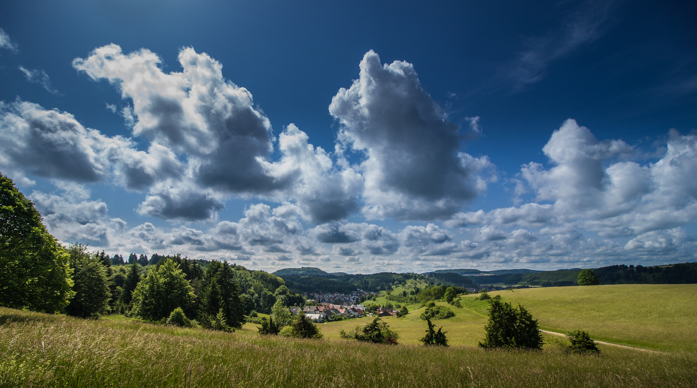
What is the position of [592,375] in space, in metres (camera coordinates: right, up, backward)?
(6.39, -4.75, -6.53)

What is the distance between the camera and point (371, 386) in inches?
181

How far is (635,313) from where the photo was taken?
1678 inches

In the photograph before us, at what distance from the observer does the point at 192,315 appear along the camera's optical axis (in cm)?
4572

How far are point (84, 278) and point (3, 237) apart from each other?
2616 centimetres

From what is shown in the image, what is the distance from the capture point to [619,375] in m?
6.34

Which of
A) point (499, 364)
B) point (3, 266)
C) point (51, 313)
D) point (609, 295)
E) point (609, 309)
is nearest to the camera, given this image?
point (499, 364)

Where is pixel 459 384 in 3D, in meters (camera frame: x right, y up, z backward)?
(2.06, -3.54, -4.62)

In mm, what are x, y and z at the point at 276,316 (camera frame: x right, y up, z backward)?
(-13589, -23204, -47062)

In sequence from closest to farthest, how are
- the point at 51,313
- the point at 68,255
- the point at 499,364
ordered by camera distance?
1. the point at 499,364
2. the point at 68,255
3. the point at 51,313

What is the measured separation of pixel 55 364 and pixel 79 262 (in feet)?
148

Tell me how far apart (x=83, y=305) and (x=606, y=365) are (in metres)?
50.5

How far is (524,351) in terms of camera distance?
42.8 ft

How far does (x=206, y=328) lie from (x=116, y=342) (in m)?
17.0

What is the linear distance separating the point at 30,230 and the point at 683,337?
61.6 meters

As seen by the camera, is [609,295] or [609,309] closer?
[609,309]

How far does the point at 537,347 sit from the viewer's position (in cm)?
1542

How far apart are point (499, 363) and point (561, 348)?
11.5m

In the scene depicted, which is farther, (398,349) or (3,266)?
(3,266)

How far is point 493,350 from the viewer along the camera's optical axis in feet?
42.9

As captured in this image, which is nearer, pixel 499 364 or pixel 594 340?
pixel 499 364

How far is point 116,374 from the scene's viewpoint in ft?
11.2

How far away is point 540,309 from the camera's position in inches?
2133
